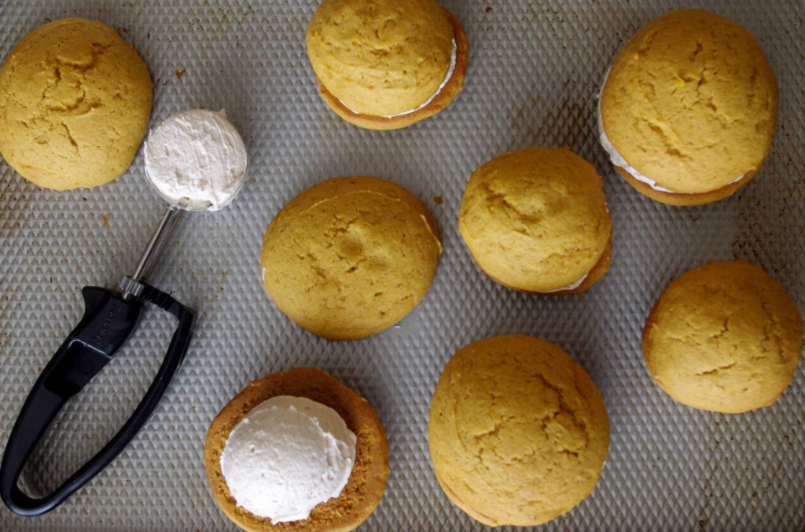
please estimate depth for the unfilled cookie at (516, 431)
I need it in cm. That's 26.4 cm.
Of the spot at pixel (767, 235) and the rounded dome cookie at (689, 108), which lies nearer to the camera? The rounded dome cookie at (689, 108) is the nearer one.
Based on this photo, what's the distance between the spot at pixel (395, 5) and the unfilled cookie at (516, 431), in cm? Around 17.1 cm.
